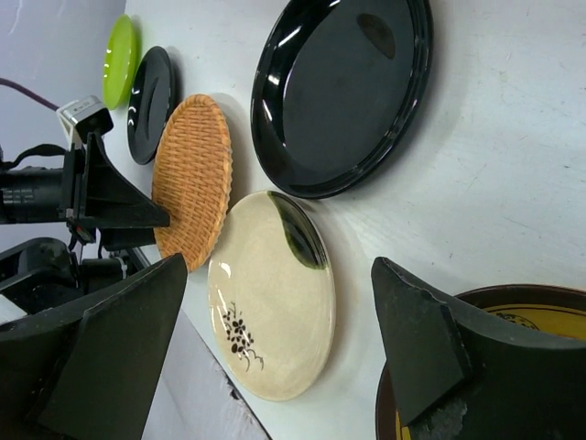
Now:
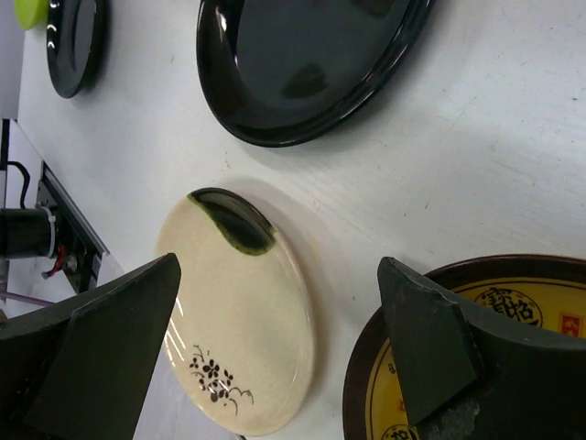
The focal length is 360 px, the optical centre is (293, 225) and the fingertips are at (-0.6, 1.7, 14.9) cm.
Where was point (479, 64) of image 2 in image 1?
[486, 138]
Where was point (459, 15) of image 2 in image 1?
[466, 99]
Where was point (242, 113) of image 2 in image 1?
[287, 173]
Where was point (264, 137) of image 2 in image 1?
[305, 191]
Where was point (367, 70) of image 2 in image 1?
[375, 143]
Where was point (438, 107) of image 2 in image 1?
[454, 173]
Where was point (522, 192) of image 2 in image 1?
[531, 244]
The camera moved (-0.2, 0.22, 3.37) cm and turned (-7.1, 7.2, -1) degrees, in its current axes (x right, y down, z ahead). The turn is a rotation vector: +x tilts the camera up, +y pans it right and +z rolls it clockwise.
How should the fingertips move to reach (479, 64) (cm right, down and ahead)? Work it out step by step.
Match in image 1: (486, 138)
Lens distortion: small
Corrected for the turn = (486, 138) rotated by (7.1, -7.2, 1) degrees = (439, 99)
Shift in x = 439 - 479 = -40 px
Pixels from centre = 439 - 293 = 146 px
Depth = (focal length · move right - pixels from centre · move ahead) / shift = (360 · (-0.2) - 146 · 3.37) / (-40) = (-72 - 492.02) / (-40) = -564.02 / (-40) = 14.1 cm
Right of the camera = (x - centre x) · depth / focal length = (479 - 293) · 14.1 / 360 = 7.3 cm
Down from the camera = (y - centre y) · depth / focal length = (64 - 225) · 14.1 / 360 = -6.3 cm
Offset = (right, down, depth) - fingertips = (7.3, -6.3, 14.1) - (-0.6, 1.7, 14.9) = (7.9, -8.0, -0.8) cm
Between the fingers? no
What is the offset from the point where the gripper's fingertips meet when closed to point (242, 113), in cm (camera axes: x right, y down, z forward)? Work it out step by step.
Match in image 1: (287, 173)
Lens distortion: too large to triangulate
Depth ≈ 21.3 cm
Right of the camera = (x - centre x) · depth / focal length = (242 - 293) · 21.3 / 360 = -3.0 cm
Down from the camera = (y - centre y) · depth / focal length = (113 - 225) · 21.3 / 360 = -6.6 cm
Offset = (right, down, depth) - fingertips = (-3.0, -6.6, 21.3) - (-0.6, 1.7, 14.9) = (-2.4, -8.3, 6.4) cm
Between the fingers? no
